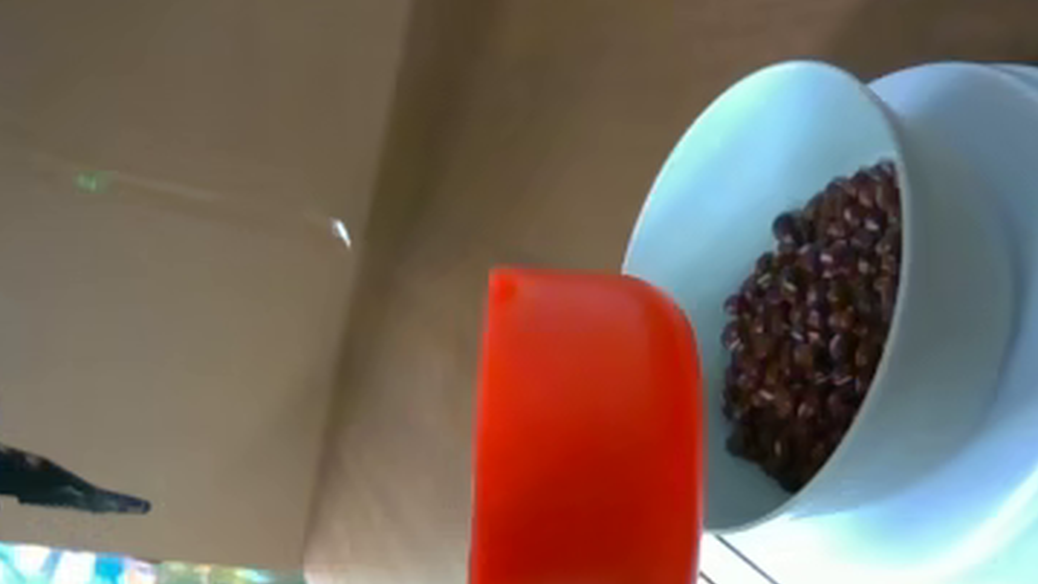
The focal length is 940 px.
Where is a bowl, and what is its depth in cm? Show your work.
Position in the image: (793, 128)
Edges: (755, 74), (890, 493)
Span in pixels = √((890 - 755)² + (493 - 74)²) = 440 px
Real span ≈ 11.2 cm
Depth = focal length × real span / span in pixels = 940 × 11.2 / 440 = 23.9 cm
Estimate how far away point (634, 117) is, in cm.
49.2
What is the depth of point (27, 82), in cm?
91.2
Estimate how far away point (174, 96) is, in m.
0.953
